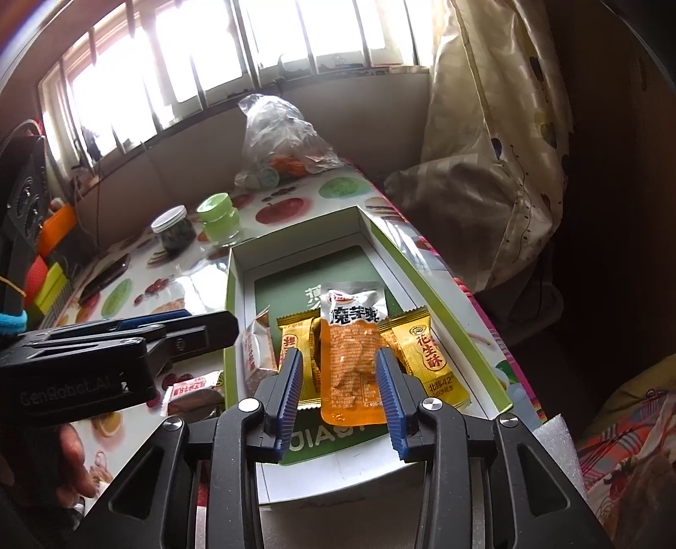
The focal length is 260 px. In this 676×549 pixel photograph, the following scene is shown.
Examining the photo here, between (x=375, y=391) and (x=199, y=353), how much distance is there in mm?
106

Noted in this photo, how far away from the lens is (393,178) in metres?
0.602

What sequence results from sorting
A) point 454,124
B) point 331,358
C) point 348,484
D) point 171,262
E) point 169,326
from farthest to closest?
point 454,124 > point 171,262 > point 331,358 > point 348,484 > point 169,326

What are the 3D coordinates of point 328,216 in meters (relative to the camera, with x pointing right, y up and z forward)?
(-0.010, 0.075, 0.270)

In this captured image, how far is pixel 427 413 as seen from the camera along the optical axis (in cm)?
7.1

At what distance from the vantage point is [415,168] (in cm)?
56.1

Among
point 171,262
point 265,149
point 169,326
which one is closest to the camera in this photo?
point 169,326

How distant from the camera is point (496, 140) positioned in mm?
365

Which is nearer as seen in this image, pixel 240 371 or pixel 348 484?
pixel 348 484

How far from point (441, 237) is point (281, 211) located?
0.347 m

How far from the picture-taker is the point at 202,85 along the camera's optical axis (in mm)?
420

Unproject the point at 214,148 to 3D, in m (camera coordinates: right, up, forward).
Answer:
(-0.299, 0.340, 0.516)

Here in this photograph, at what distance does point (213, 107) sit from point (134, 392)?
661mm

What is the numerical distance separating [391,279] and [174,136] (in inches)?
24.94

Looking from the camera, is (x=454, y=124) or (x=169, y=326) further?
(x=454, y=124)

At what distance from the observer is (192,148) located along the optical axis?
503 mm

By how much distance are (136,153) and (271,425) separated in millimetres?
756

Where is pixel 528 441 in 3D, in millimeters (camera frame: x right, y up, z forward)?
(57, -46, 51)

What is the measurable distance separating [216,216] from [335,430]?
1.006ft

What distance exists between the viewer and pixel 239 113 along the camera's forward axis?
0.482 m

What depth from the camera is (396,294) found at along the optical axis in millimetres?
212

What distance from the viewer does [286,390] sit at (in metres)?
0.087

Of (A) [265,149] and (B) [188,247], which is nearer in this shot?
(B) [188,247]
